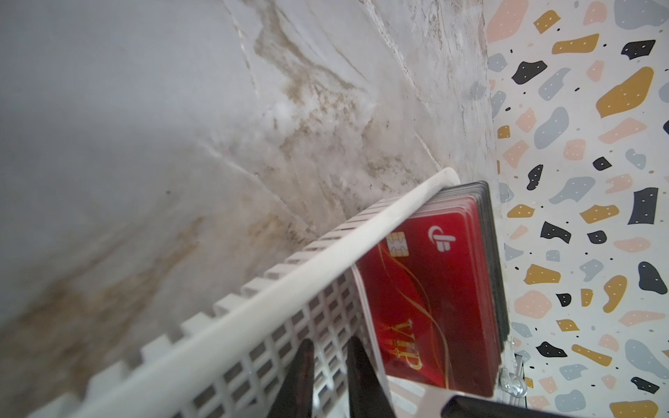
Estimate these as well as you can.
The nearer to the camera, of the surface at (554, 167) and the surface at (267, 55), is the surface at (267, 55).
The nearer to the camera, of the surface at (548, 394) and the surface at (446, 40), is the surface at (446, 40).
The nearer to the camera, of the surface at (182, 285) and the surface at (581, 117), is the surface at (182, 285).
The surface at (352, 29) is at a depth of 13.3 centimeters.
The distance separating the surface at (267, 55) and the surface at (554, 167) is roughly 51.6 centimeters.
